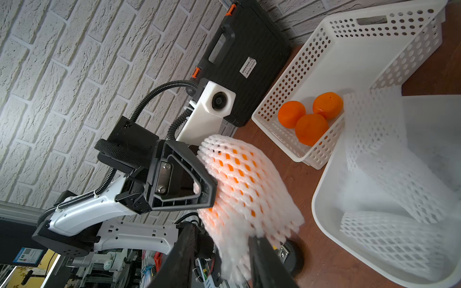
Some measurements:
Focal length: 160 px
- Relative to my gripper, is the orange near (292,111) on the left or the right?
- right
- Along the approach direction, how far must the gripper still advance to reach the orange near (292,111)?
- around 364mm
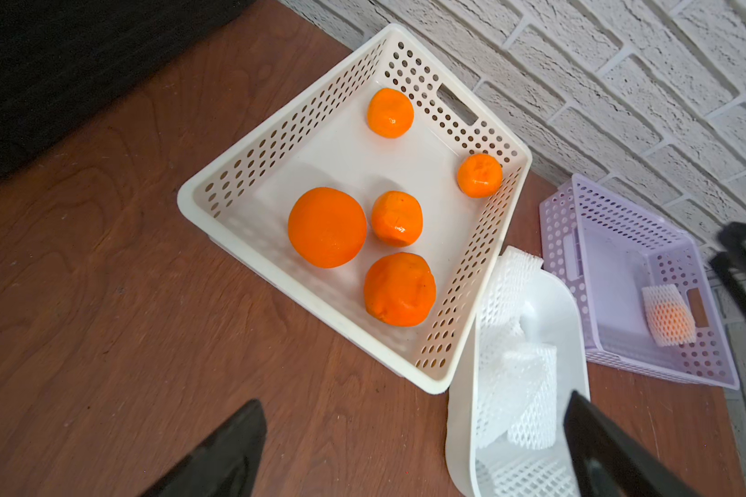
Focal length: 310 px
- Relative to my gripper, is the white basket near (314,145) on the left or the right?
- left
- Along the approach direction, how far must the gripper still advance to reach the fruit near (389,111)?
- around 356mm
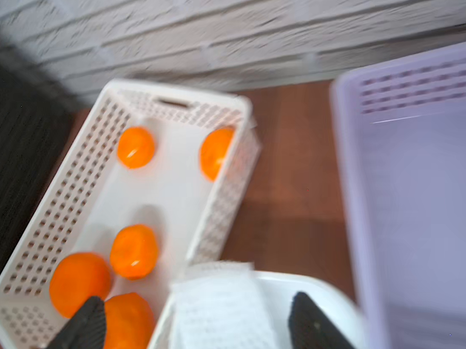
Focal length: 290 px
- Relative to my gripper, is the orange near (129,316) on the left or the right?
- left
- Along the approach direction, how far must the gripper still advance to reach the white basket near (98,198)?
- around 313mm
